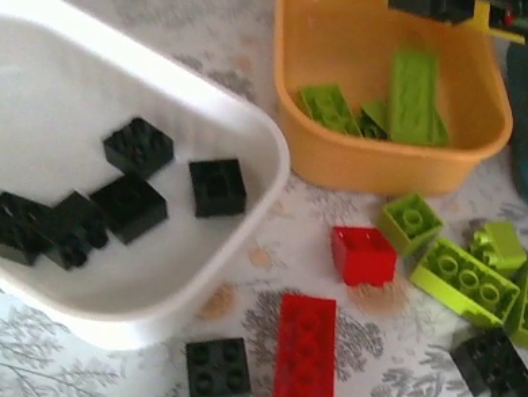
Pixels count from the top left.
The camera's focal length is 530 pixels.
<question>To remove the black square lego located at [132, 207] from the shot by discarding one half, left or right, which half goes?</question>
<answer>Left</answer>
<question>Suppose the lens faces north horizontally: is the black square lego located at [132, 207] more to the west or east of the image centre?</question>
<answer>West</answer>
